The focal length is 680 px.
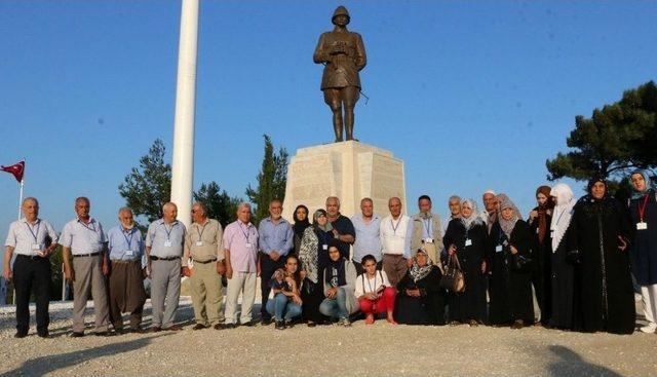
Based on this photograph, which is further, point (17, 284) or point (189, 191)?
point (189, 191)

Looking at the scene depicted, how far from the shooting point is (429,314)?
8695 mm

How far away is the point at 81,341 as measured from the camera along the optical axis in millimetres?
7633

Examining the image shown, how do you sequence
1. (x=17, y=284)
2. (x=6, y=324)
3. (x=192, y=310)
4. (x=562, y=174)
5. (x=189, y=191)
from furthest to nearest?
(x=562, y=174)
(x=189, y=191)
(x=192, y=310)
(x=6, y=324)
(x=17, y=284)

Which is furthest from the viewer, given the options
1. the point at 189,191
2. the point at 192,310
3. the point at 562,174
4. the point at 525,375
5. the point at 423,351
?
the point at 562,174

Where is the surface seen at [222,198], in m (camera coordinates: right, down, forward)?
(-4.94, 0.48, 31.50)

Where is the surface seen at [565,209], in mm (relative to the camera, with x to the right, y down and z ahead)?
(2877, 250, 8234)

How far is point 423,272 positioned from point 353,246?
1.12 metres

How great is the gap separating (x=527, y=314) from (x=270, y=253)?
132 inches

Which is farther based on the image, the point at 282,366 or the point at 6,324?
the point at 6,324

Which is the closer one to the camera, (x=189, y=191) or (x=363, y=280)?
(x=363, y=280)

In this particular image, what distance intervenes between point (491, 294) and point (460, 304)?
0.43 meters

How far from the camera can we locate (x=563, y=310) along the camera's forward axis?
8070mm

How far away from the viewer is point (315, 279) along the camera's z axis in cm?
881

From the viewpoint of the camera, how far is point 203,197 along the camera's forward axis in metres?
31.2

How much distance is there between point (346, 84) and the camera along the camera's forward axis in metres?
12.7

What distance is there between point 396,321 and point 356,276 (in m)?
0.78

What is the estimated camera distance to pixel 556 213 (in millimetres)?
8305

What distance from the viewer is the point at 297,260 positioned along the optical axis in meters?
8.89

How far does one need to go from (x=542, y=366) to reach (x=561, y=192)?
3406 mm

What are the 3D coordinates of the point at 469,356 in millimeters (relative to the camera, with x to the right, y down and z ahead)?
(1225, 1461, 5875)

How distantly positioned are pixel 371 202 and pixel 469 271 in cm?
164

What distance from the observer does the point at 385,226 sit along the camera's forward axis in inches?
362
